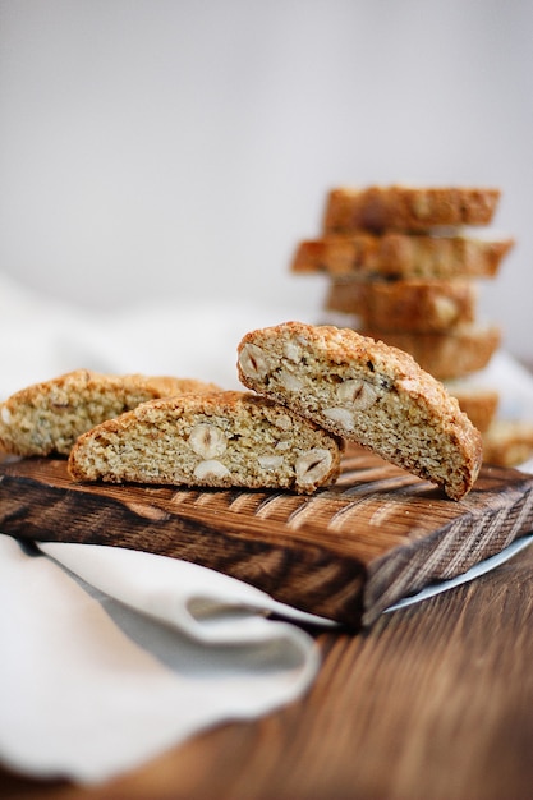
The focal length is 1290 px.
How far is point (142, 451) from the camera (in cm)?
40.5
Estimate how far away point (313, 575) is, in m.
0.357
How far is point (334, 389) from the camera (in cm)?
39.1
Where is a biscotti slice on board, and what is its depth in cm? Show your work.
Pixel: (210, 445)
Opposite edges: (77, 445), (340, 447)
Size in pixels = √((340 − 77)² + (447 − 445)²) = 263 px
Physical size ≈ 8.2 cm
Distance = focal length × physical size / size in pixels = 1290 × 8.2 / 263 = 40.2 cm
